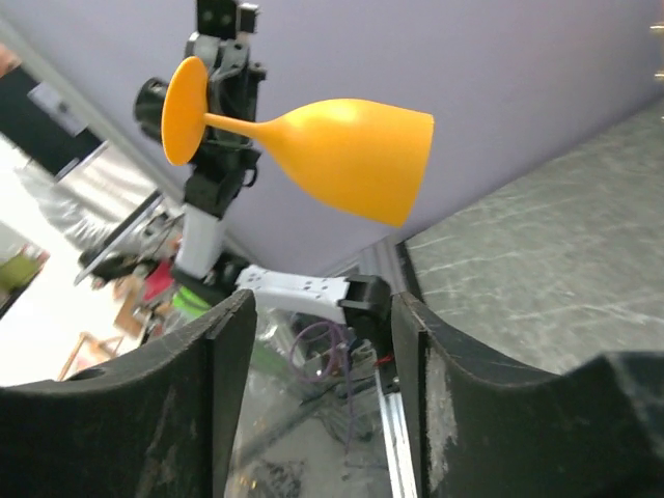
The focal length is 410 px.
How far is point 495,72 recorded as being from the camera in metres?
0.741

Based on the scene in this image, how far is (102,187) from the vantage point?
4.032 ft

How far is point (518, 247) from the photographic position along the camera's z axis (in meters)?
0.710

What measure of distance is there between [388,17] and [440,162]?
295 millimetres

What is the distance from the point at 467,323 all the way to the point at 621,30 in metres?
0.583

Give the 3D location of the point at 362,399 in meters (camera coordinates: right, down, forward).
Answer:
(0.069, 0.462, 1.224)

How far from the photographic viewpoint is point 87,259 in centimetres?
99.0

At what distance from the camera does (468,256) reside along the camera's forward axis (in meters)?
0.767

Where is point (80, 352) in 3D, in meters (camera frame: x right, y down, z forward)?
(-1.608, 0.658, 2.504)

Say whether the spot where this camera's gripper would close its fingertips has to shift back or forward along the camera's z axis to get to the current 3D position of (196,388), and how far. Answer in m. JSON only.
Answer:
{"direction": "back", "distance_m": 0.061}

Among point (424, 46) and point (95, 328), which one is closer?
point (424, 46)

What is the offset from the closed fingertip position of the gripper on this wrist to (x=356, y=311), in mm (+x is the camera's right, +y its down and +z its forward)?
(28, 83, 473)

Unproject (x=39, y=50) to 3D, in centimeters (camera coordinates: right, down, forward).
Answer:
(-49.7, -32.4, 66.9)

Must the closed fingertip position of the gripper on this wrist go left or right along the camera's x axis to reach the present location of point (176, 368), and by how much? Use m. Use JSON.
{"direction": "left", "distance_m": 0.029}

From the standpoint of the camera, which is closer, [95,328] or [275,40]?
[275,40]

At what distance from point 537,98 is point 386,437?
2.190 feet

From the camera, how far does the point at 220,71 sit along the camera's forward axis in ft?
1.135

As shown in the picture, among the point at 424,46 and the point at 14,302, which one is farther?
the point at 14,302

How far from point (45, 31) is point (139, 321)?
2.953m

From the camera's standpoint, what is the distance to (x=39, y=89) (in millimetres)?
826

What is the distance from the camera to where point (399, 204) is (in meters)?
0.261

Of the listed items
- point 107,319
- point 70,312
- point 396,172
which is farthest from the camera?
point 107,319

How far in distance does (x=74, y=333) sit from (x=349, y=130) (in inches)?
116.25

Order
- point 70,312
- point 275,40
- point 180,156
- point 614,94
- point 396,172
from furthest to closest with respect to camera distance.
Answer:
point 70,312
point 614,94
point 275,40
point 180,156
point 396,172

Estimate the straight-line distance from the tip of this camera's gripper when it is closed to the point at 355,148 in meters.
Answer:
0.128

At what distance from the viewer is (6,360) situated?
225.1 centimetres

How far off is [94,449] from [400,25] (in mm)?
761
